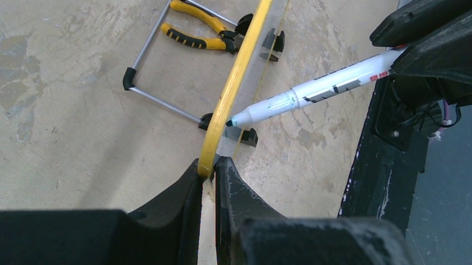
How far past the fingertips, in the pointing direction, is the white marker at (372,69) in inches?
=> 0.3 inches
The white marker at (372,69) is on the left or the right of the end effector?
=> Right
